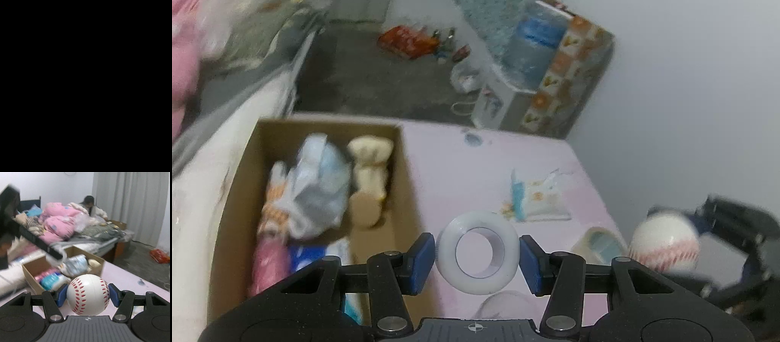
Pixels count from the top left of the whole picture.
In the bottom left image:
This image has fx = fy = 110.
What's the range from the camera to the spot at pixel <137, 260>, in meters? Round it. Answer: about 1.79 m
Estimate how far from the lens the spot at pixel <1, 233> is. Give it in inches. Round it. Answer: about 6 in
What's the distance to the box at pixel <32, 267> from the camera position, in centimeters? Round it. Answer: about 45 cm
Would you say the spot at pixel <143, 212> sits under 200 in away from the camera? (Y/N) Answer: Y
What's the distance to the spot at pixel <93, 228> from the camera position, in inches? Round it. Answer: about 39 in
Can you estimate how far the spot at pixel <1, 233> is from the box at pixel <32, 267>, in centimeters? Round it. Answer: about 31 cm
